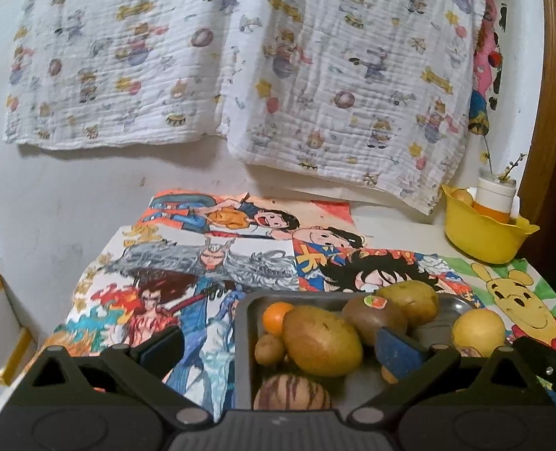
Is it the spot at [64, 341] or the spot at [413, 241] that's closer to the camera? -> spot at [64, 341]
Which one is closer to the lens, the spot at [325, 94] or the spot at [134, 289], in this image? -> spot at [134, 289]
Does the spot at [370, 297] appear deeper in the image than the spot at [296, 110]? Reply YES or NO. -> NO
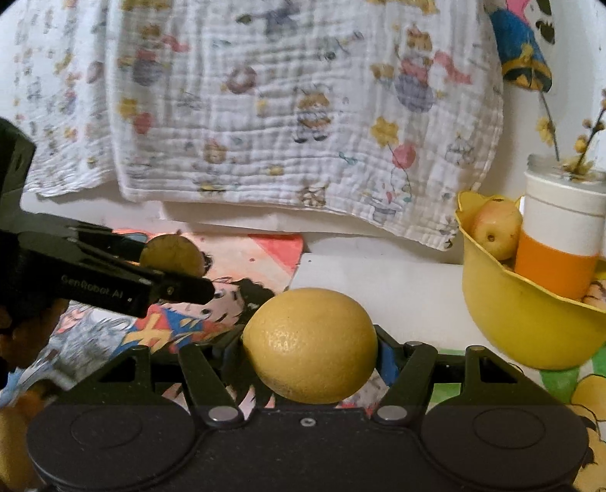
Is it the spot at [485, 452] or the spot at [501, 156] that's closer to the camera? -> spot at [485, 452]
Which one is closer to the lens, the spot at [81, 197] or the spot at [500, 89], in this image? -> spot at [500, 89]
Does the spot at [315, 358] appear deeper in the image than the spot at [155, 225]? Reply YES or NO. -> NO
